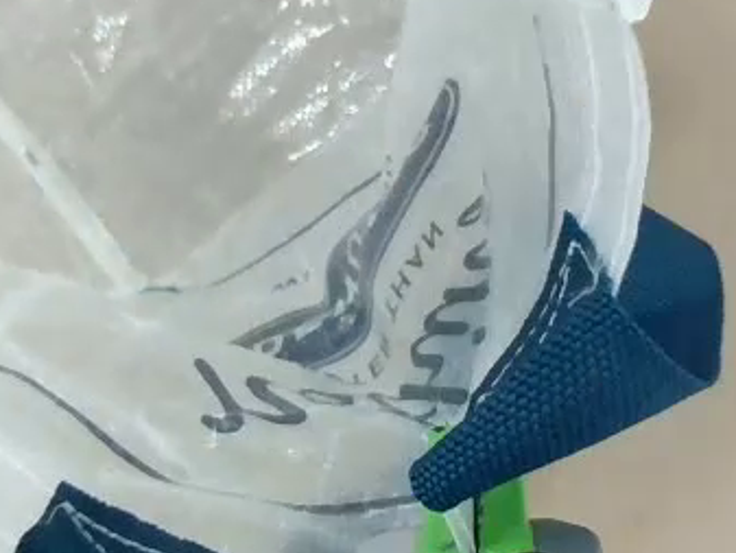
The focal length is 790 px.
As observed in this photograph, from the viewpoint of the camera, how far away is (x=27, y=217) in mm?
372

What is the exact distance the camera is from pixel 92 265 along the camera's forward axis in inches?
14.85

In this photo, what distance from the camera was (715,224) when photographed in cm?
36.9

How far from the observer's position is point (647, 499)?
1.330ft

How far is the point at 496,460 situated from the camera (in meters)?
0.124

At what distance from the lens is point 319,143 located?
36.0 cm

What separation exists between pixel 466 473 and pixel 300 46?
0.891 ft

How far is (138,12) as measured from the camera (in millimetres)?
357

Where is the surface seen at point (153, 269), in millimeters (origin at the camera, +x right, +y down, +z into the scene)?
(-104, -3, 378)

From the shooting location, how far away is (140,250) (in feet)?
1.241

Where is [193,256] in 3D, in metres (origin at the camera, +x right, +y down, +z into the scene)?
(-0.084, -0.010, 0.375)

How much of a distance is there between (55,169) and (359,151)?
0.154 m

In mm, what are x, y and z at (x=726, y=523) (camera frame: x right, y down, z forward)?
(204, 140, 406)

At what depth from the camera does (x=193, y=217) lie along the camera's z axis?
0.376 meters
